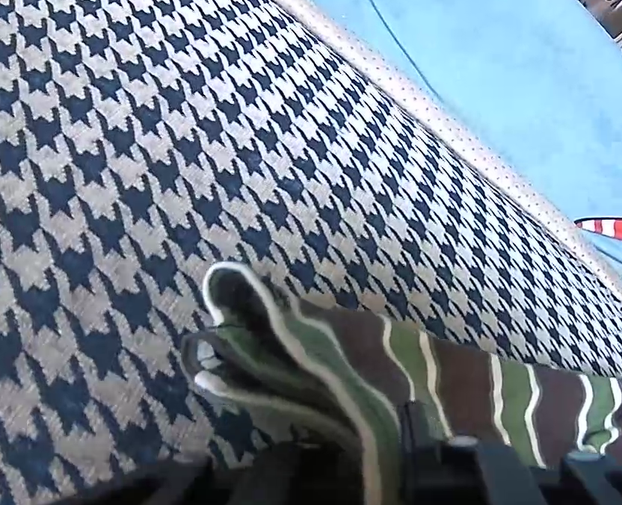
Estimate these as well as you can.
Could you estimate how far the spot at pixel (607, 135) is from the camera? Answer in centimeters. It's 45.7 centimeters away.
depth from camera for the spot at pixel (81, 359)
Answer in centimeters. 15.6 centimeters, roughly.
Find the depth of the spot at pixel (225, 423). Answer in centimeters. Close to 17.1 centimeters.
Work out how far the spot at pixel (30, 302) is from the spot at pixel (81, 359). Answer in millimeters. Somewhere around 24 millimeters.
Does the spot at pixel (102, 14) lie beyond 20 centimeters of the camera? yes
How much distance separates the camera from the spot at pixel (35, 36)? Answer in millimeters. Roughly 224 millimeters.
